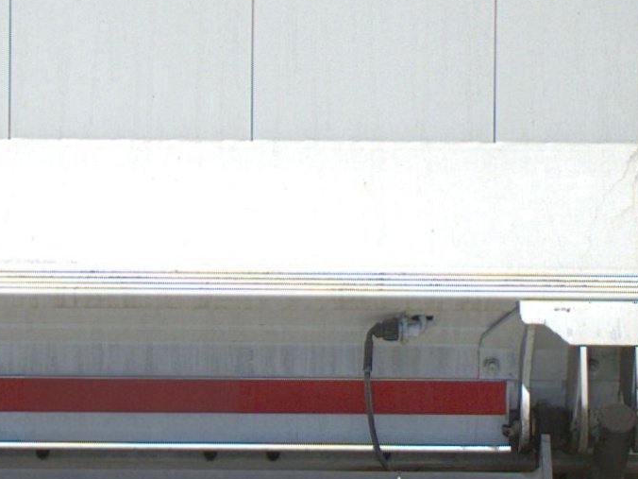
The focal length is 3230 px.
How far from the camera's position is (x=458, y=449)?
4.64 meters

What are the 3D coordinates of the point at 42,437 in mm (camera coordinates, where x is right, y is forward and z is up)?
(-396, 4631, -282)

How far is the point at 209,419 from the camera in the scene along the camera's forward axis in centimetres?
444

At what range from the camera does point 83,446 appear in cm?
483

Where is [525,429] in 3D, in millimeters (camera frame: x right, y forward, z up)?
(297, 4696, -272)

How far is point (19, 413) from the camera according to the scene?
15.1 feet

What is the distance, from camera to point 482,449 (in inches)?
183

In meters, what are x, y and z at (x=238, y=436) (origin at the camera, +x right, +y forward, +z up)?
(-0.11, 4.63, -0.28)

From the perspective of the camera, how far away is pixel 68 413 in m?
4.63

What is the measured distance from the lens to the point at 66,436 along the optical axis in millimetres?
4643

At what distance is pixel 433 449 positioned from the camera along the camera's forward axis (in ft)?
15.2

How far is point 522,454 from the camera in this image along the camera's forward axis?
15.6 feet
